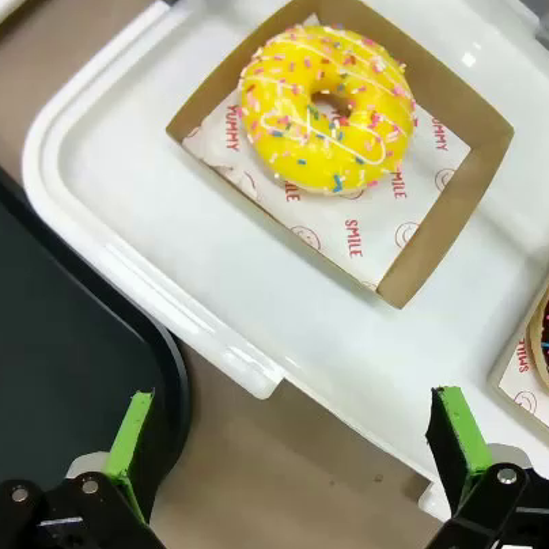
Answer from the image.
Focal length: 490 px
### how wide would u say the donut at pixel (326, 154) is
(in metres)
0.088 m.

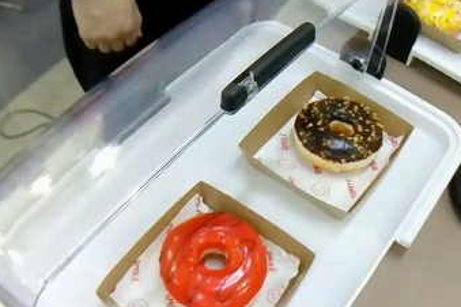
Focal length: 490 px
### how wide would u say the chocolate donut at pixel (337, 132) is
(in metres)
0.092 m.

